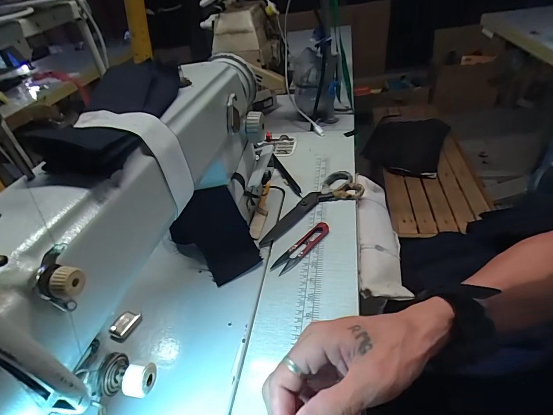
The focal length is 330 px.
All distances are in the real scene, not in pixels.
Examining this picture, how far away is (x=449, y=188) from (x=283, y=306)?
0.89m

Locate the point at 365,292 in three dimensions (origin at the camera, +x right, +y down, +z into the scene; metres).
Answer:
(0.107, 0.102, 0.398)

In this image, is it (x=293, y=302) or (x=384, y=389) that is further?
(x=293, y=302)

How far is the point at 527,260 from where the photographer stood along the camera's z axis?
31.3cm

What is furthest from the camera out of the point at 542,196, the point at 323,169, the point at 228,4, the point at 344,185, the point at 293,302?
the point at 228,4

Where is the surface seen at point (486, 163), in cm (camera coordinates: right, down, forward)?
(116.0, -24.6, 182.3)

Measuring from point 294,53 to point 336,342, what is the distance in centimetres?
94.4

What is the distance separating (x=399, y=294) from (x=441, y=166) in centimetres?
85.6

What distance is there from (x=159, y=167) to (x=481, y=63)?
2.68 metres

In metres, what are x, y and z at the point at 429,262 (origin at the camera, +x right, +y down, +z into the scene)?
(0.269, 0.097, 0.579)

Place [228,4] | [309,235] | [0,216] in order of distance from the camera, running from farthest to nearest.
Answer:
[228,4] > [309,235] > [0,216]

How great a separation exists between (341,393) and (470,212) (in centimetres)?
90.6

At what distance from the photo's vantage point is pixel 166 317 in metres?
0.38

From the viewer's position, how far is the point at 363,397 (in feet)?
0.67

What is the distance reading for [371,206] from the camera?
1.744ft

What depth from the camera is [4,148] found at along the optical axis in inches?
42.38

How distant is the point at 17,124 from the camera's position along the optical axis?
3.828 feet

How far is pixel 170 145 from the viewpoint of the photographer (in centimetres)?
27.8

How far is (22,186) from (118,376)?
5.37 inches

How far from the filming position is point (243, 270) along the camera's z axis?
423mm

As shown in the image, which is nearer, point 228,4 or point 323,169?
point 323,169

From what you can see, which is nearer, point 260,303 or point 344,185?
point 260,303

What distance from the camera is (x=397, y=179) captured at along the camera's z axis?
1102mm
